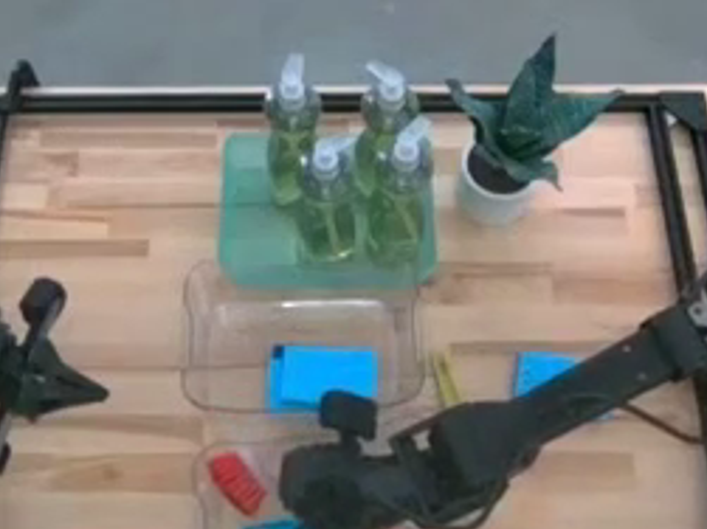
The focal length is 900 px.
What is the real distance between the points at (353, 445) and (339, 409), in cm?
3.8
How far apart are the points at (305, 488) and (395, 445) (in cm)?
10.1
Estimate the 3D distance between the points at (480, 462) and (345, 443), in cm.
19.3
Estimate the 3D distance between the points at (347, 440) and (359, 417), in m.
0.024
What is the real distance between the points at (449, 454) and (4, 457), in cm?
42.4
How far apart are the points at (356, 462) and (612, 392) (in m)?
0.247
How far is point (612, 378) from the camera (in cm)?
67.5
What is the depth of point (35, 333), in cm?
87.9
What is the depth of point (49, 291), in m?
0.872
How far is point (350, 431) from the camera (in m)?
0.867
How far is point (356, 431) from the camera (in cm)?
86.8
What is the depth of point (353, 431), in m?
0.866
